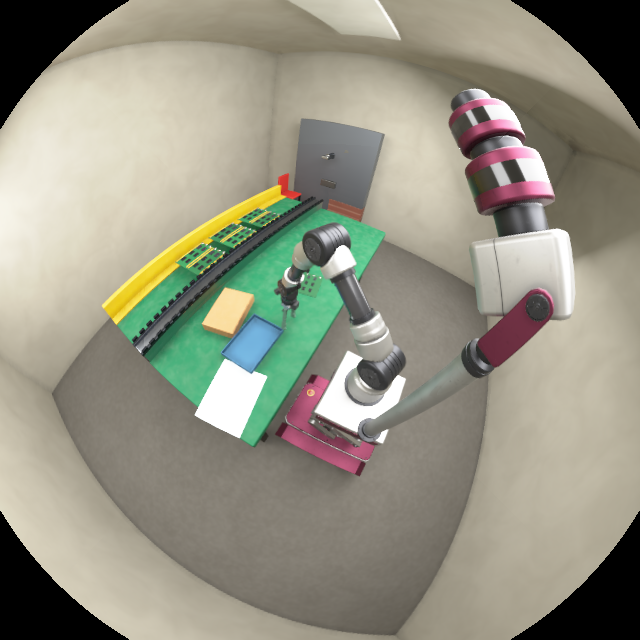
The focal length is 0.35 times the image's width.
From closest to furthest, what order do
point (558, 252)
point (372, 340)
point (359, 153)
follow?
point (558, 252) → point (372, 340) → point (359, 153)

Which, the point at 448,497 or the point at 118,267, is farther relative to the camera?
the point at 118,267

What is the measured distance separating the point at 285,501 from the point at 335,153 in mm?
3601

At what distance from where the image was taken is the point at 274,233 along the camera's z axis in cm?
144.0

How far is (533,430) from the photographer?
3.231 ft

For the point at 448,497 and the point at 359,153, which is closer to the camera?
the point at 448,497

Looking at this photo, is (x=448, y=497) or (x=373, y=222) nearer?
(x=448, y=497)

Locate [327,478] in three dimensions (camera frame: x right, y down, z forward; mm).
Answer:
(53, 1119, 1311)

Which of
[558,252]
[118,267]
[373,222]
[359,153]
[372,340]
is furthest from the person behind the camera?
[373,222]

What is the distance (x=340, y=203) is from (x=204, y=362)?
9.106ft

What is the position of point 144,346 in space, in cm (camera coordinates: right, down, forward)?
(-84.5, 12.8, 84.5)

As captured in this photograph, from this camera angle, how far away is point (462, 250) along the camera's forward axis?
104.42 inches

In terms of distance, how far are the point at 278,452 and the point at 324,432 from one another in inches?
19.39

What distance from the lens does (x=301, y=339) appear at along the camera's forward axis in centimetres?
109.0

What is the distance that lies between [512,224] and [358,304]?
1.472 feet

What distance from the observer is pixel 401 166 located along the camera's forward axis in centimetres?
227.9

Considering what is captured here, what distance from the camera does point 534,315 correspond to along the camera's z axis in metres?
0.14

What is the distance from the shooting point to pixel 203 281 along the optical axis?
1132 mm

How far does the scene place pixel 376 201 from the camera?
2.81 metres

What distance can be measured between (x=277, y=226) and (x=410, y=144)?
2.10m

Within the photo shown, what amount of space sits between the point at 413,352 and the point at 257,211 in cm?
189.8

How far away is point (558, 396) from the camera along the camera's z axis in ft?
2.90

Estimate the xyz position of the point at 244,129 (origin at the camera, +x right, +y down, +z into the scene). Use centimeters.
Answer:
(-102.5, -258.7, 214.9)
